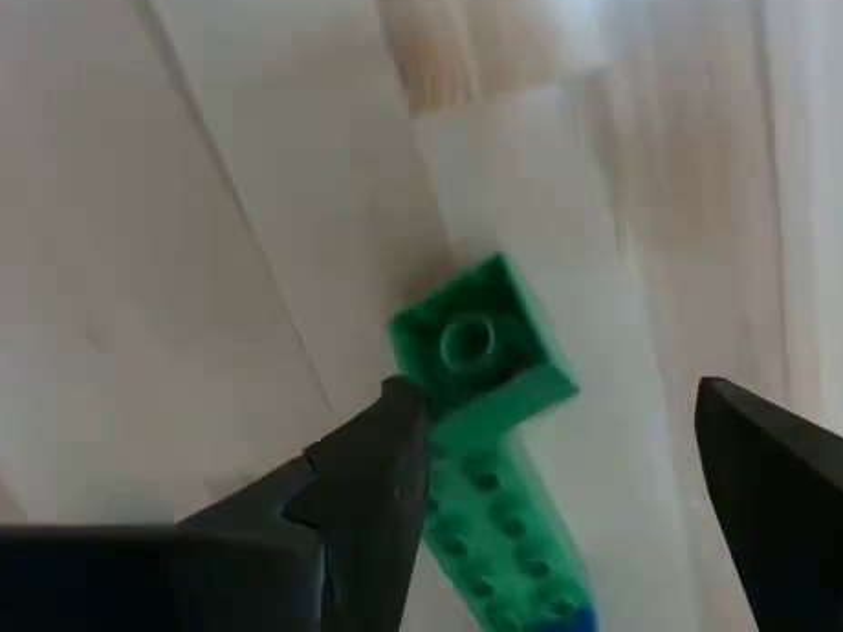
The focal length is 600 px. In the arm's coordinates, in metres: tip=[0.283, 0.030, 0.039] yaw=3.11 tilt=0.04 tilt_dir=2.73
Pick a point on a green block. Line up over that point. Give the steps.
Green block: at (473, 347)
Going straight down, the gripper lands at: (555, 378)
Gap right in the image ~ -0.017 m
Gap up in the image ~ 0.002 m
Image right, in the arm's axes = (cos(yaw), sin(yaw)) = (cos(3.11), sin(3.11)) = (-1.000, 0.032)
Image up, in the arm's axes = (-sin(yaw), cos(yaw)) = (-0.032, -1.000)
Move = gap right * image right + gap up * image up = -0.017 * (-1.000, 0.032) + 0.002 * (-0.032, -1.000) = (0.017, -0.003) m
Goal = tip + move = (0.283, 0.030) + (0.017, -0.003) = (0.300, 0.027) m
Distance to move = sqrt(0.017**2 + (-0.003)**2) = 0.017 m
Lined up before the move (within 0.02 m)? 0.017 < 0.02, so yes
